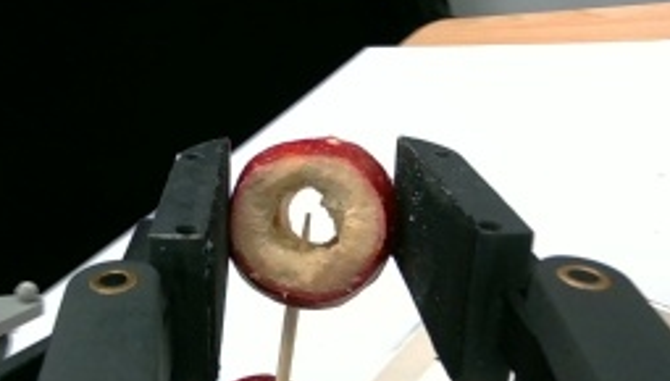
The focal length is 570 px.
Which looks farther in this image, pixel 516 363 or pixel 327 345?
pixel 327 345

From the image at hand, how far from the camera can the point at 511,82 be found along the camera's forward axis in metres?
0.45

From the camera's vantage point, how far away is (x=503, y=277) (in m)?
0.08

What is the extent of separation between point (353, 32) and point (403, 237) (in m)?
1.54

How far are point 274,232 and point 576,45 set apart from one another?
423 millimetres

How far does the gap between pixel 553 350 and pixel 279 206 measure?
4.1 centimetres

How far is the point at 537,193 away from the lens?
1.099ft

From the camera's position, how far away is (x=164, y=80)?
128.8 centimetres

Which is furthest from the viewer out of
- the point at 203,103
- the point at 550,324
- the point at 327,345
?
the point at 203,103

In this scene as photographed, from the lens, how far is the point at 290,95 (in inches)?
59.24

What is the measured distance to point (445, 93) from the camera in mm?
476

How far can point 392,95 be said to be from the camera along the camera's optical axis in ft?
1.69

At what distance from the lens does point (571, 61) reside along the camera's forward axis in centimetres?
43.2

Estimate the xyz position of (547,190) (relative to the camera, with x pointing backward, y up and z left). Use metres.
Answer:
(-0.334, 0.001, -0.116)

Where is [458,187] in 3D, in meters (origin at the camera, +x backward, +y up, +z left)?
(-0.085, 0.001, -0.017)

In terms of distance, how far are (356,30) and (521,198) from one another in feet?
4.32

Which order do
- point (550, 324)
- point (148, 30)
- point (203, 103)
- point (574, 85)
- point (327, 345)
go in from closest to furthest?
1. point (550, 324)
2. point (327, 345)
3. point (574, 85)
4. point (148, 30)
5. point (203, 103)

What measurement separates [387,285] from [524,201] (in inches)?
3.53

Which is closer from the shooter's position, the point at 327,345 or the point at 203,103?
the point at 327,345

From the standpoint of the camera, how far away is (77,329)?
59 millimetres

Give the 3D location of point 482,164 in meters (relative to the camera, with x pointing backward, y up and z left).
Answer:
(-0.379, 0.018, -0.092)

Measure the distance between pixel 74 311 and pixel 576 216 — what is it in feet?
0.95

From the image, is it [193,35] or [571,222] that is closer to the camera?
[571,222]
